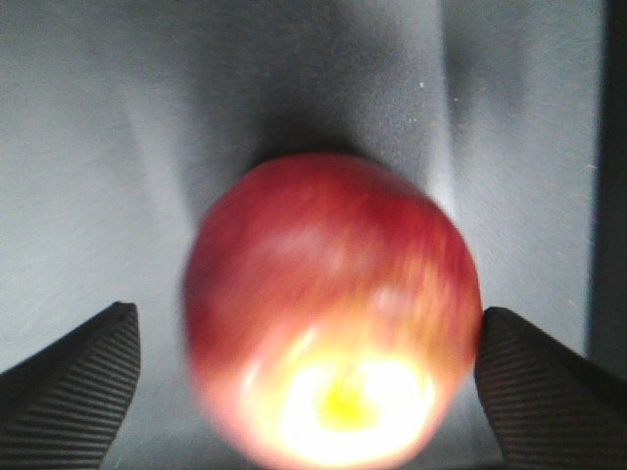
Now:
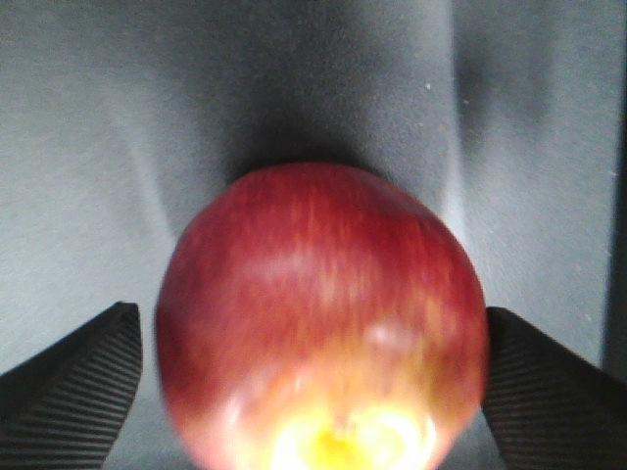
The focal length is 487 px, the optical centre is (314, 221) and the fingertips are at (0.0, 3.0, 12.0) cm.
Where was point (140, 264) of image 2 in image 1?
[155, 250]
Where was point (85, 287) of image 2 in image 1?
[102, 271]
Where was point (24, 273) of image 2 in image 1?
[42, 259]
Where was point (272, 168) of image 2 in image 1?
[282, 159]
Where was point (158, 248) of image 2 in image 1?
[172, 234]
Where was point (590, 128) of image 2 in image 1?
[569, 124]
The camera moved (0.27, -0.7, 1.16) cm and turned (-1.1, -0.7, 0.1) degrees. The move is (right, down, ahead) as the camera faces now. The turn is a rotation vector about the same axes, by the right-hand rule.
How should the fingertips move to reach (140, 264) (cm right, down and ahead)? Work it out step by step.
Same point in image 1: (155, 250)
Lens distortion: small
With the camera's turn undone = (155, 250) rotated by (1.1, 0.7, -0.1) degrees = (162, 241)
Parallax in y = 241 − 264 = -23 px
Pixels from centre = 241 − 221 = 20 px
Depth = (focal length × move down − pixels from centre × move ahead) ÷ parallax = (487 × (-0.7) − 20 × 1.16) ÷ (-23) = (-340.9 − 23.2) ÷ (-23) = -364.1 ÷ (-23) = 15.8 cm
Right of the camera = (x − centre x) × depth ÷ focal length = (140 − 314) × 15.8 ÷ 487 = -5.6 cm
Down from the camera = (y − centre y) × depth ÷ focal length = (264 − 221) × 15.8 ÷ 487 = 1.4 cm
From the fingertips = (right, down, depth) − fingertips = (-5.6, 1.4, 15.8) − (0.0, 3.0, 12.0) = (-5.6, -1.6, 3.8) cm
Between the fingers? no
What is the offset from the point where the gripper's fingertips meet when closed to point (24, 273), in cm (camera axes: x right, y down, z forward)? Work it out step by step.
Same point in image 1: (42, 259)
Lens distortion: small
With the camera's turn undone = (42, 259) rotated by (1.1, 0.7, -0.1) degrees = (50, 250)
Parallax in x = 50 − 24 = 26 px
Pixels from centre = 50 − 314 = -264 px
Depth = (focal length × move right − pixels from centre × move ahead) ÷ parallax = (487 × 0.27 − (-264) × 1.16) ÷ 26 = (131.49 − (-306.24)) ÷ 26 = 437.73 ÷ 26 = 16.8 cm
Right of the camera = (x − centre x) × depth ÷ focal length = (24 − 314) × 16.8 ÷ 487 = -10.0 cm
Down from the camera = (y − centre y) × depth ÷ focal length = (273 − 221) × 16.8 ÷ 487 = 1.8 cm
From the fingertips = (right, down, depth) − fingertips = (-10.0, 1.8, 16.8) − (0.0, 3.0, 12.0) = (-10.0, -1.2, 4.8) cm
Between the fingers? no
